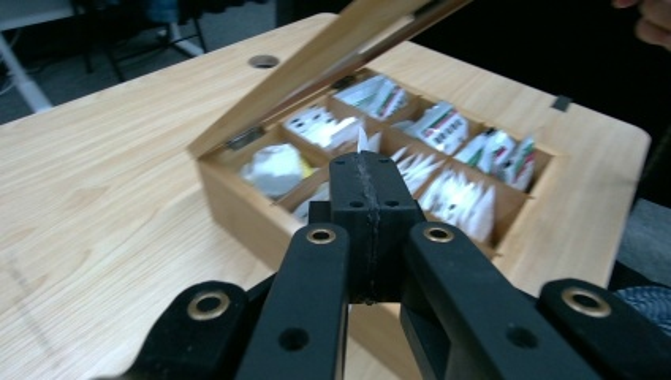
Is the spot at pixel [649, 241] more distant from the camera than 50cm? yes
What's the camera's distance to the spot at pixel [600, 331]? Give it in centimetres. Close to 5.0cm.
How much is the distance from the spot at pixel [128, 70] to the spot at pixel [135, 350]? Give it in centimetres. About 194.5cm apart.
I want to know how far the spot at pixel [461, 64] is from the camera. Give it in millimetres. 584mm from the camera.
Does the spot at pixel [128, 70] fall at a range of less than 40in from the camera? no
